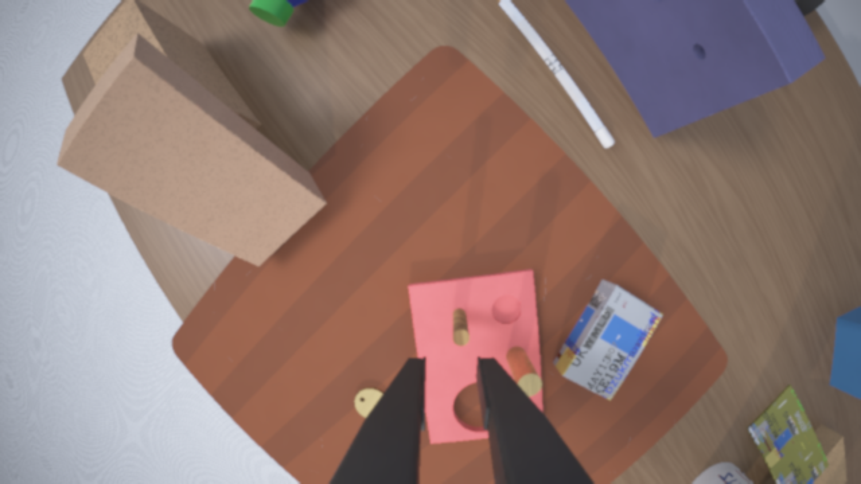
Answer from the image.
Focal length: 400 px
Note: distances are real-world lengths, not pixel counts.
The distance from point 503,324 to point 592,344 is 6.0 centimetres.
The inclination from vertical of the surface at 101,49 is 90 deg.
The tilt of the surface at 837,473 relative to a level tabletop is 0 deg.
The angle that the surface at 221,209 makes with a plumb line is 30 deg.
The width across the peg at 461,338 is 0.9 centimetres.
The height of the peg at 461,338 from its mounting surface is 5.3 centimetres.
